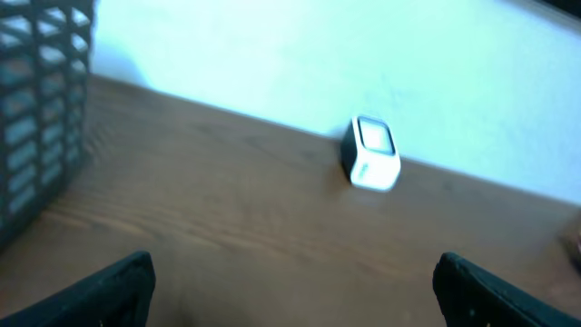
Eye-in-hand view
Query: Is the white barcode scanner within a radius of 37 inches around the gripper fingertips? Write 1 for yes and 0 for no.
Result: 1
